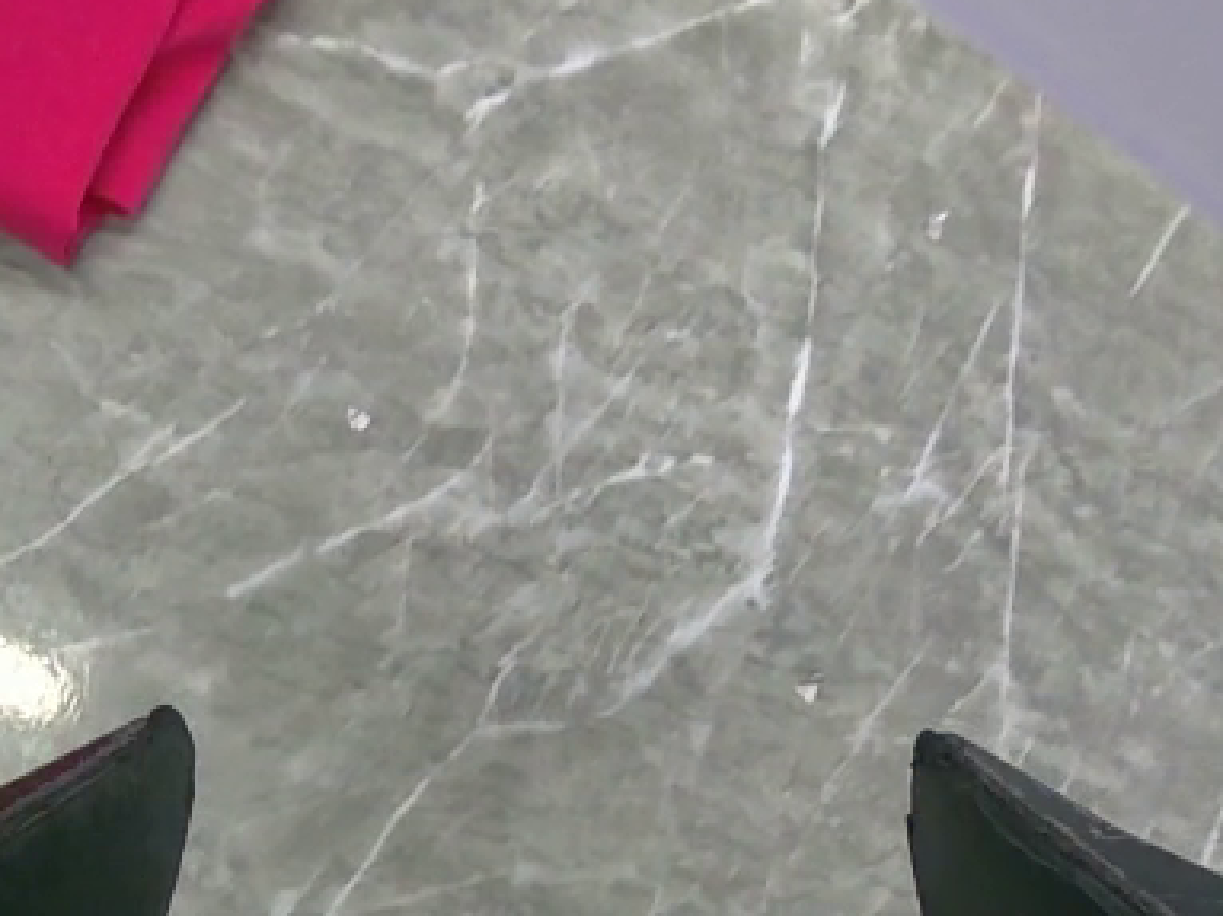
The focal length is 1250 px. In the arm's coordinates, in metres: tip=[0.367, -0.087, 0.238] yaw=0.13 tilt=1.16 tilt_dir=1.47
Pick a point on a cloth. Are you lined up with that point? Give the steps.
Cloth: at (7, 14)
Where the gripper would land if lowered straight down: (200, 825)
Offset right in the image ≈ -0.071 m
Offset up in the image ≈ 0.195 m
Image right, in the arm's axes = (cos(yaw), sin(yaw)) = (cos(0.13), sin(0.13)) = (0.992, 0.130)
Image up, in the arm's axes = (-sin(yaw), cos(yaw)) = (-0.130, 0.992)
Move = offset right × image right + offset up × image up = -0.071 × (0.992, 0.130) + 0.195 × (-0.130, 0.992) = (-0.096, 0.184) m
New position = tip + move = (0.367, -0.087) + (-0.096, 0.184) = (0.271, 0.097) m
Distance to move = √((-0.096)² + 0.184²) = 0.208 m
Lined up (within 0.02 m)? 0.208 ≥ 0.02, so no
